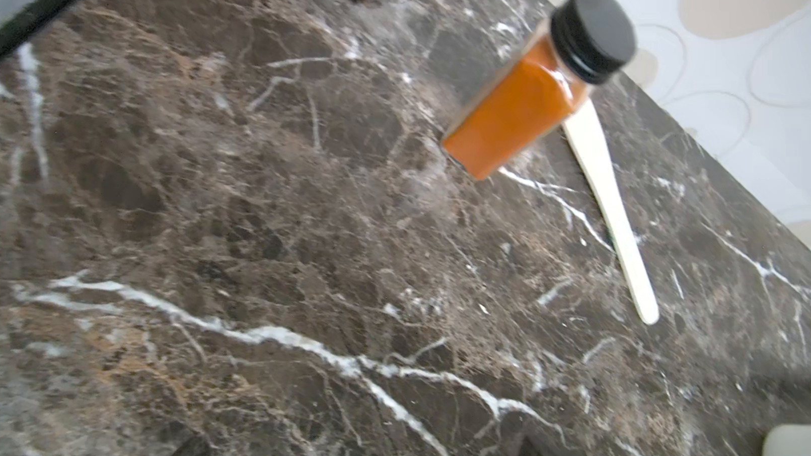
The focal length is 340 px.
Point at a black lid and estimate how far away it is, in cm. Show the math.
Pixel: (593, 33)
Opposite edges: (564, 3), (622, 65)
Size in pixels = √((622 - 564)² + (65 - 3)²) = 85 px
Actual size ≈ 3.9 cm
Depth = focal length · actual size / size in pixels = 340 · 3.9 / 85 = 15.6 cm
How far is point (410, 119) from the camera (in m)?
0.24
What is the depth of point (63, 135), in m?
0.17
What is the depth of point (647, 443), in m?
0.26
